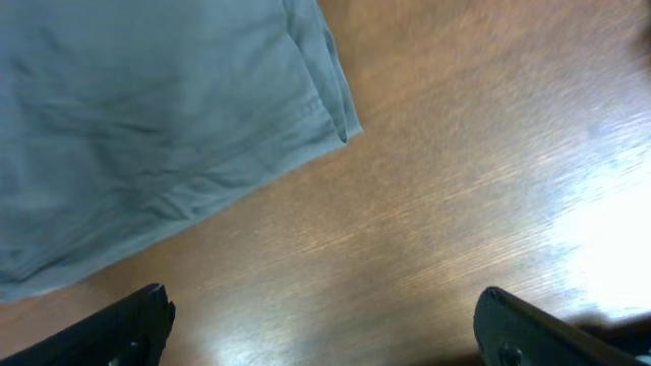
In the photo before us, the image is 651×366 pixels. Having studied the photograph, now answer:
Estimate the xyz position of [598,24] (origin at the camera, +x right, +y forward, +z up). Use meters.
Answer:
(0.184, 0.218, 0.105)

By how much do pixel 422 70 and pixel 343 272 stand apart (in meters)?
0.18

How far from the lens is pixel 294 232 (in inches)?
11.53

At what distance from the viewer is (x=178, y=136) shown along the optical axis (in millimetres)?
296

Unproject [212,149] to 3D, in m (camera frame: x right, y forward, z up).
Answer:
(-0.096, 0.286, 0.028)

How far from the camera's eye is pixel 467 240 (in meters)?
0.26

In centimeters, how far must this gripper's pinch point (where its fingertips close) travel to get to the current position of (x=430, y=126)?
19.5

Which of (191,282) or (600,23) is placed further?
(191,282)

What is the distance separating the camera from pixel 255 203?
300mm

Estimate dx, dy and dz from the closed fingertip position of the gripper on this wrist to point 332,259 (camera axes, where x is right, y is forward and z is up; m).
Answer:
(0.008, 0.192, -0.033)

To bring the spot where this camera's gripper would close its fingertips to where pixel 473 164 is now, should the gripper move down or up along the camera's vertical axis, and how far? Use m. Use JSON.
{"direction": "up", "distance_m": 0.048}

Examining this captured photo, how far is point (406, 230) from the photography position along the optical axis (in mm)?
267

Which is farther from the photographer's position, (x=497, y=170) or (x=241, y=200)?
(x=241, y=200)

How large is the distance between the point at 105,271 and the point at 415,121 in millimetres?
356

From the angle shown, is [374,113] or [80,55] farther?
[80,55]

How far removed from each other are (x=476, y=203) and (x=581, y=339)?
20.0 centimetres

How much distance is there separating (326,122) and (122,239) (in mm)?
230

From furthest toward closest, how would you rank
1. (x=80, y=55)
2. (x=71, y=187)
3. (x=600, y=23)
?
(x=71, y=187) > (x=80, y=55) > (x=600, y=23)

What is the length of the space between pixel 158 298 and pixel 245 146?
198 millimetres

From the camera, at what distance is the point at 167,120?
11.68 inches

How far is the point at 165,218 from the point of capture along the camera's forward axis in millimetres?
303

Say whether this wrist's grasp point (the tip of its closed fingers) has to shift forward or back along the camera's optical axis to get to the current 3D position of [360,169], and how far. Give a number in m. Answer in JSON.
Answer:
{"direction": "forward", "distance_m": 0.176}

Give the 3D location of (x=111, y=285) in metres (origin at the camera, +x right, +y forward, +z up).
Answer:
(-0.230, 0.357, -0.113)

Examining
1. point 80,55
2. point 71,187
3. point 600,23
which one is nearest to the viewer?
point 600,23

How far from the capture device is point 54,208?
329 mm

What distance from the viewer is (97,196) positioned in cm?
32.1

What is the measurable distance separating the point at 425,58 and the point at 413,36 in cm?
1.9
